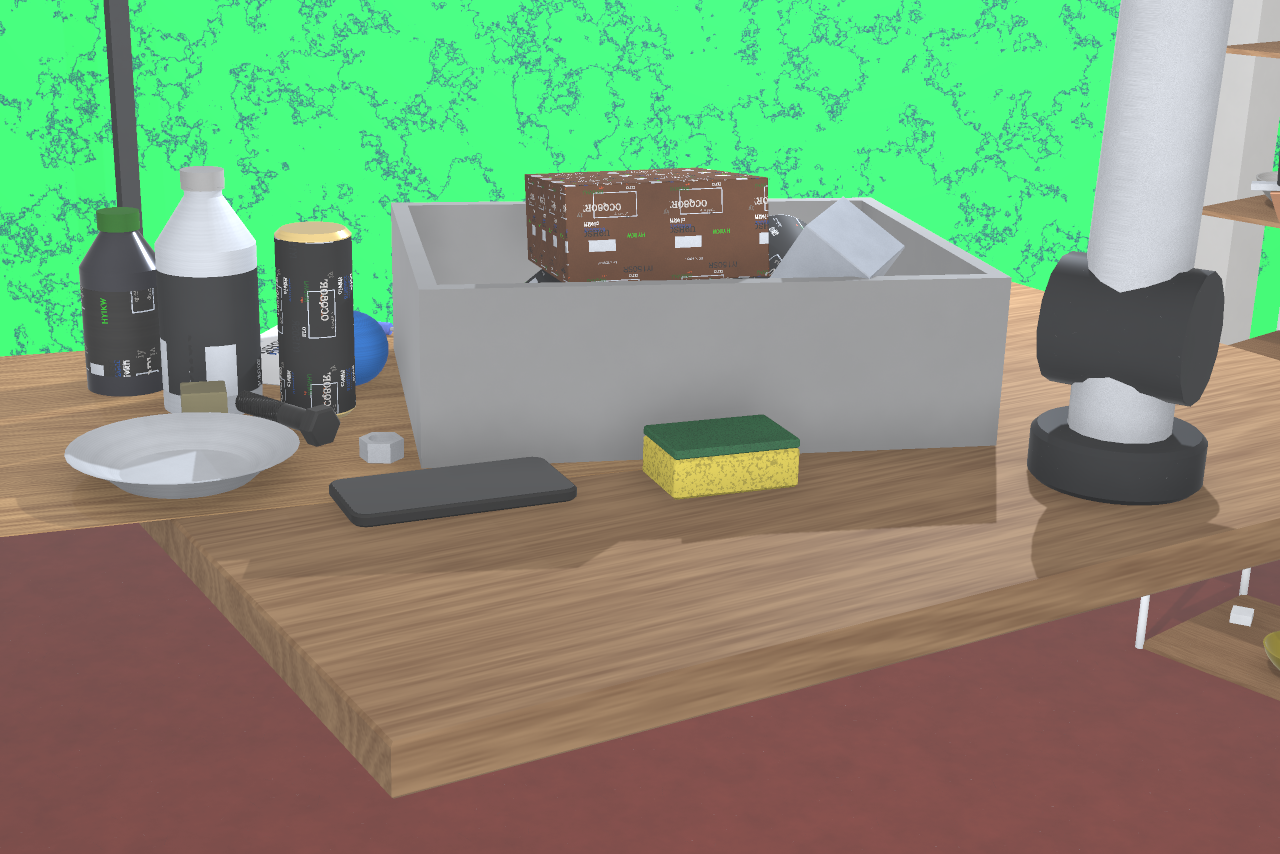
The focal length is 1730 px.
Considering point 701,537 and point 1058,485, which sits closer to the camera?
point 701,537

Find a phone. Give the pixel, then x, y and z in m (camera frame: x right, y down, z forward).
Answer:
(450, 491), at (-0.117, 0.040, 1.072)

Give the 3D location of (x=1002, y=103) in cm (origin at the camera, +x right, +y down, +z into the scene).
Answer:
(71.7, -64.0, 343.0)

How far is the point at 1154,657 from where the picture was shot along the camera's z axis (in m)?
2.610

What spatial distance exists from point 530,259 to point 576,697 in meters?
0.586

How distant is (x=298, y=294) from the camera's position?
1195mm

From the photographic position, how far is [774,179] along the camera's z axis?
3.499 m

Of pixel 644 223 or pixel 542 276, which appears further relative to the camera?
pixel 542 276

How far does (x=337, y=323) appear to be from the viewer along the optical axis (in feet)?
3.965

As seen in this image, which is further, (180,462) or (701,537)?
(180,462)

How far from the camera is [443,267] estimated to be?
4.563 ft

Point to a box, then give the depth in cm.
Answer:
[648,224], 116.0 cm

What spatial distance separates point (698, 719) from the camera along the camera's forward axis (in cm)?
238.2

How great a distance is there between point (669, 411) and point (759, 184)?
0.165 m

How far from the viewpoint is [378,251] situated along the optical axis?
3.588 meters

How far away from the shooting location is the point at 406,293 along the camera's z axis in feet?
4.019

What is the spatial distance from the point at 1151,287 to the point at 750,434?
0.267 meters

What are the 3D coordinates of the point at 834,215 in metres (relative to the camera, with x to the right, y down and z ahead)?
(0.134, -0.146, 1.194)

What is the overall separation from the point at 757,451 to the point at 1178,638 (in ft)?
5.767
